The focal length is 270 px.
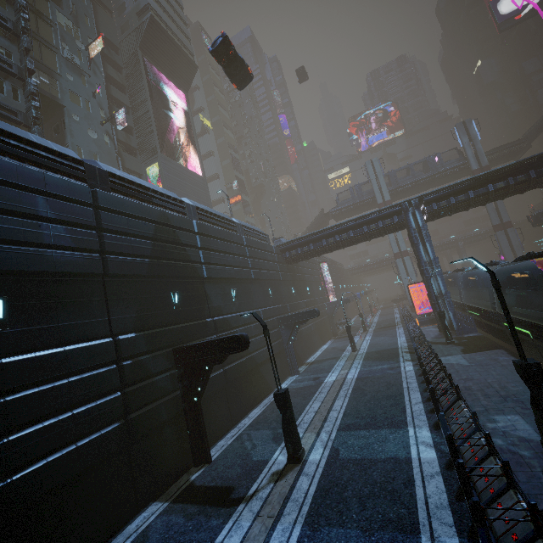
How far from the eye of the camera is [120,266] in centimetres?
1088

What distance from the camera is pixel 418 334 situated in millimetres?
23422

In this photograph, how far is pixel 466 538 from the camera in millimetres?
5641

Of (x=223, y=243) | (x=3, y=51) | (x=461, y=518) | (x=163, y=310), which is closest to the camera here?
(x=461, y=518)

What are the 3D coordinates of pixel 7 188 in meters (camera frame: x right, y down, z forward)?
(-7.94, -2.49, 8.16)

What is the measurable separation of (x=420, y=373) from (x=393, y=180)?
40.2 meters

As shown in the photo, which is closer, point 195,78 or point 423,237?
point 423,237

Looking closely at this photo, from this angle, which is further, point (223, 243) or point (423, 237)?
point (423, 237)

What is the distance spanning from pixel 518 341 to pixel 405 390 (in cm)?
764

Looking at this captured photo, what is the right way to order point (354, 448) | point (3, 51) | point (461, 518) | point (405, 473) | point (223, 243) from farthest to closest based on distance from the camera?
point (3, 51)
point (223, 243)
point (354, 448)
point (405, 473)
point (461, 518)

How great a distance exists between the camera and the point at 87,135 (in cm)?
2631

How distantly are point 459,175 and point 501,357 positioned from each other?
41.2 m

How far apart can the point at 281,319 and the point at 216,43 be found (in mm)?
21106

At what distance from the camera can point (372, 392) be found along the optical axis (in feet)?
48.4

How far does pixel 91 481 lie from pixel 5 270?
6.71 metres

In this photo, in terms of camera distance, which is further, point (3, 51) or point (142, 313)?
point (3, 51)

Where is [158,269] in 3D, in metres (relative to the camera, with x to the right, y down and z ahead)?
(-5.28, -0.10, 12.66)

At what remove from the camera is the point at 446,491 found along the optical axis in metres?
6.95

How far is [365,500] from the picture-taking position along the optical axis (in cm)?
732

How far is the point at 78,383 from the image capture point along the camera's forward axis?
8422 millimetres

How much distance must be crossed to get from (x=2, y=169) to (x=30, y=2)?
3066 cm

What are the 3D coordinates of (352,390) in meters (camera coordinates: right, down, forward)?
(4.70, 6.92, 15.75)

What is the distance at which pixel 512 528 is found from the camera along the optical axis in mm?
5059
